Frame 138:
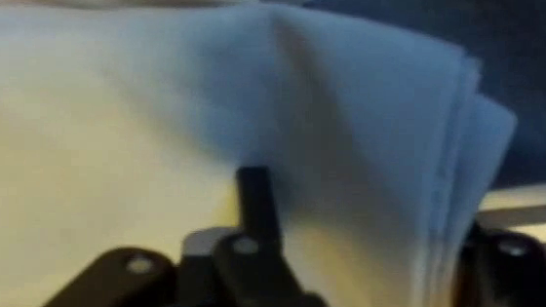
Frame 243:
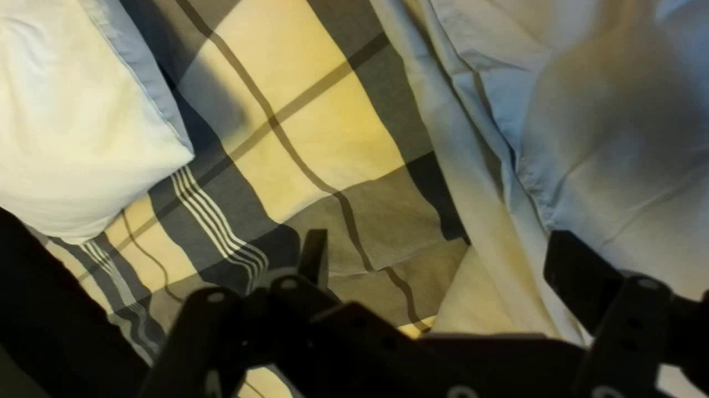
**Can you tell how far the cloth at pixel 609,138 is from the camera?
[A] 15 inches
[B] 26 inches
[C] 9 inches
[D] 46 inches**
C

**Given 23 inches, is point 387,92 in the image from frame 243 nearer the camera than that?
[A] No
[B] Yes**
B

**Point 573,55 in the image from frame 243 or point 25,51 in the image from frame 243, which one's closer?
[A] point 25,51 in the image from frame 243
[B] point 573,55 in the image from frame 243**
B

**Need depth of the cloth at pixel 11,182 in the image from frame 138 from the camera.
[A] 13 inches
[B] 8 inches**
B

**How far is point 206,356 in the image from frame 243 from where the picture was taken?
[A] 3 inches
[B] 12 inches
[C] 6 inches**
A

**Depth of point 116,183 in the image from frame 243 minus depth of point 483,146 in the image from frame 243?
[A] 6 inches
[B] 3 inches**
B

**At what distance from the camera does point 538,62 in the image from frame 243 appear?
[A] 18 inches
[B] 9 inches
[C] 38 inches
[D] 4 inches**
B

